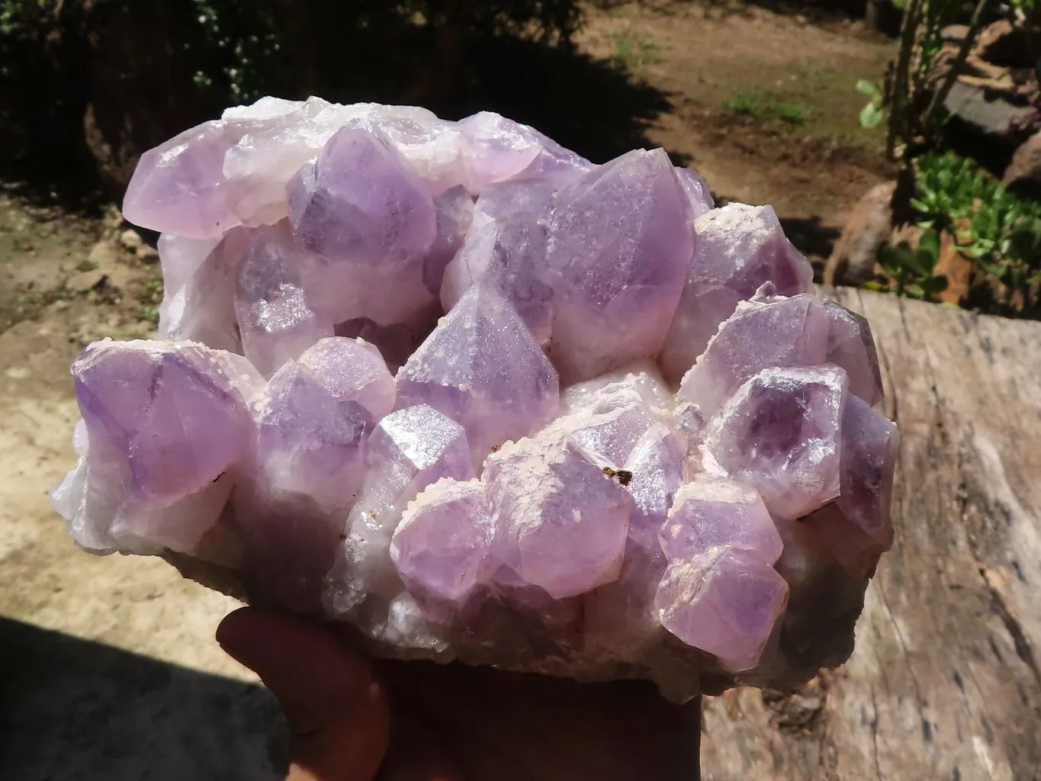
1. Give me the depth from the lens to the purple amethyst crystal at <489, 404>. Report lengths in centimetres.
approx. 28.8 centimetres
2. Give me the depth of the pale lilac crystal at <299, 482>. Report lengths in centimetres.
approx. 28.5 centimetres
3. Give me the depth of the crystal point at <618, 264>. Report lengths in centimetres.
approx. 29.3 centimetres
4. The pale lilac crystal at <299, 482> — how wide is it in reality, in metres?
approx. 0.022 metres
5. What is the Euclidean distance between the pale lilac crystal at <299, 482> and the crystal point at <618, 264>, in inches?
approx. 3.0 inches
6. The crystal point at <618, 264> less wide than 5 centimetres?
yes
